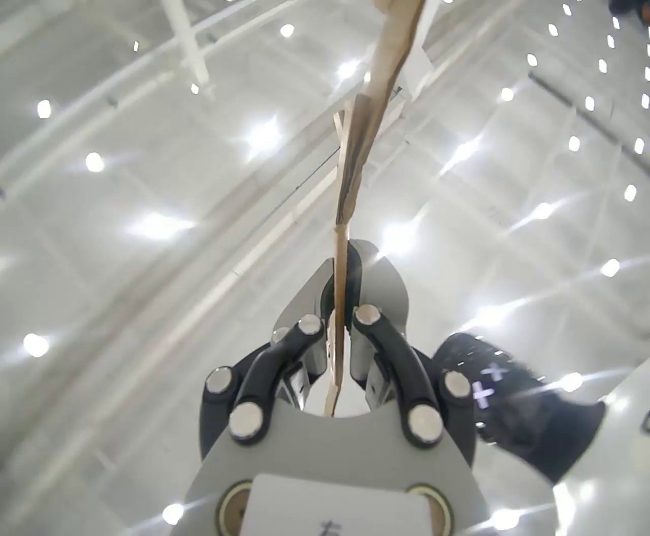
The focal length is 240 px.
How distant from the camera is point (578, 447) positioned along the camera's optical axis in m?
0.31

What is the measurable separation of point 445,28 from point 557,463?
6.80 m

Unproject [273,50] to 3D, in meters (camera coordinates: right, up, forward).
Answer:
(-1.097, 3.772, 4.201)

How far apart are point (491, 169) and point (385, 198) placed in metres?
1.80

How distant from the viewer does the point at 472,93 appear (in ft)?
14.51

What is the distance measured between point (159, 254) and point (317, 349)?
472.8 cm

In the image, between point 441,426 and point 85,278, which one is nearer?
point 441,426

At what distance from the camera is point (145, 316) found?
3.83m

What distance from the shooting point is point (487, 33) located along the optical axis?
15.345 feet

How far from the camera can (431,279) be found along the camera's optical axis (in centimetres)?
383.0

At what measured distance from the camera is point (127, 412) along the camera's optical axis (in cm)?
368.1

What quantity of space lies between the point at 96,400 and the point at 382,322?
5.61 metres

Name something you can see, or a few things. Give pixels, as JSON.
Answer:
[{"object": "carton", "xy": [355, 153]}]

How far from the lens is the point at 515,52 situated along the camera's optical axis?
4.53 meters

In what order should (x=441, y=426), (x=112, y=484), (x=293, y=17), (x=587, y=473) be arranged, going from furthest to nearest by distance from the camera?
(x=293, y=17) → (x=112, y=484) → (x=587, y=473) → (x=441, y=426)

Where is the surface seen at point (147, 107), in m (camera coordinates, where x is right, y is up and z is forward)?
(-3.094, 2.500, 3.740)

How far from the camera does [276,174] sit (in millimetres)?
4304

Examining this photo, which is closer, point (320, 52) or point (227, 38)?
point (227, 38)
